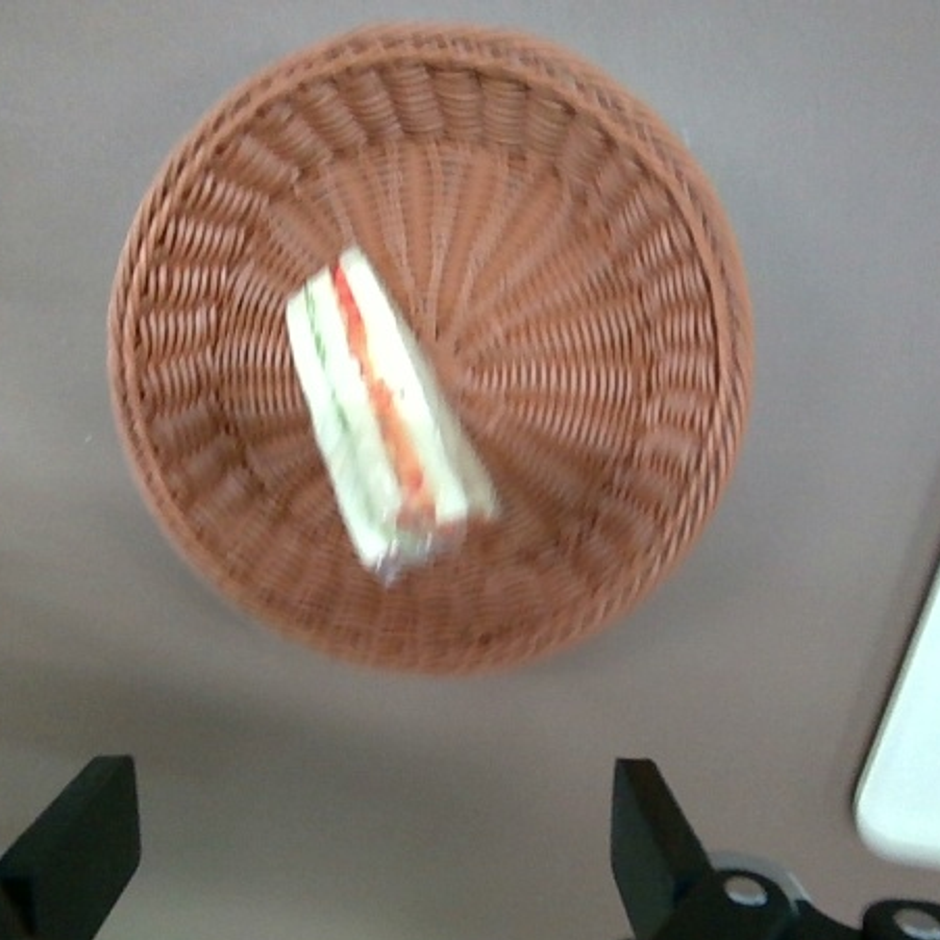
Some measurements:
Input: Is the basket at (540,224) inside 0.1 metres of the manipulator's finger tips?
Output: no
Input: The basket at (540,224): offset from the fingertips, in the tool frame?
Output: right by 0.061 metres, up by 0.150 metres and forward by 0.250 metres
